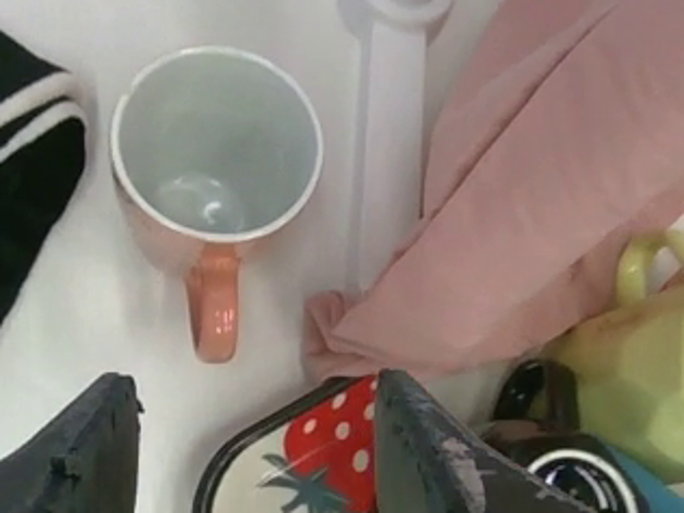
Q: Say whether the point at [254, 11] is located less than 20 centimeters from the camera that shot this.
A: Nope
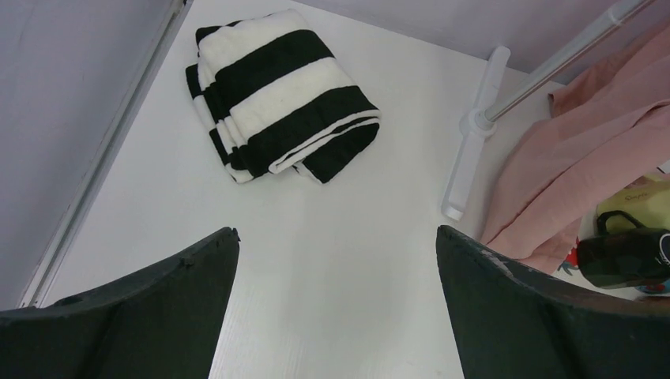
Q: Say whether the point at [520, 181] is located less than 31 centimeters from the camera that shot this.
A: Nope
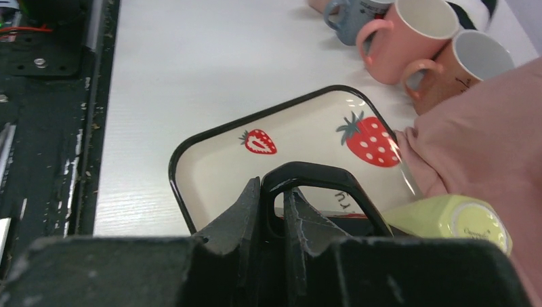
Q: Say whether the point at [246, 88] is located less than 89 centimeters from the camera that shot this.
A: Yep
